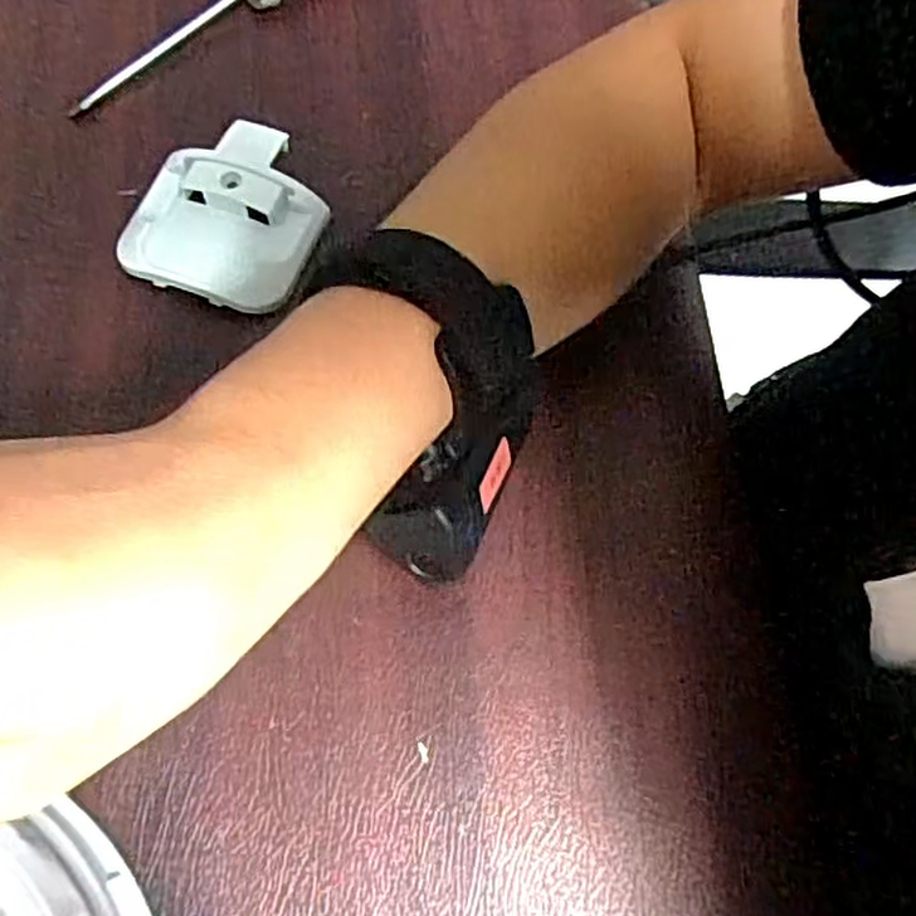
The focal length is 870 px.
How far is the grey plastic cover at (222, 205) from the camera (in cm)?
34.9
